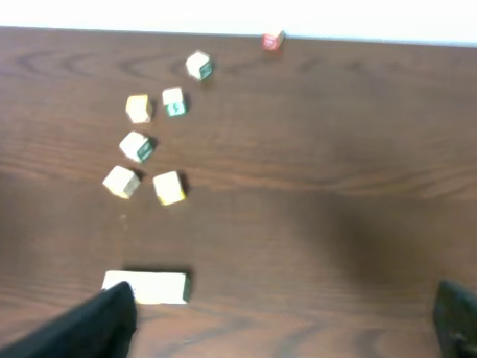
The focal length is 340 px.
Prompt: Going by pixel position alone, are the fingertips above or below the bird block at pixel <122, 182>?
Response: Below

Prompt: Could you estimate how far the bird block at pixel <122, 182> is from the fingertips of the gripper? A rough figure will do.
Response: Around 430 millimeters

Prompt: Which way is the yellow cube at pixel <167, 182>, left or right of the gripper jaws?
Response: Left

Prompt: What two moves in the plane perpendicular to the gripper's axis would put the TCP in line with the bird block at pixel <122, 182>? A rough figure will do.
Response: Left 217 millimeters and down 117 millimeters

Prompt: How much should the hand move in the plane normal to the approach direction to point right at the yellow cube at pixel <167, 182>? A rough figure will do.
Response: Left 155 millimeters and down 116 millimeters

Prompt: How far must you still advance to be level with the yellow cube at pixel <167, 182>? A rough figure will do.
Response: Around 352 millimeters

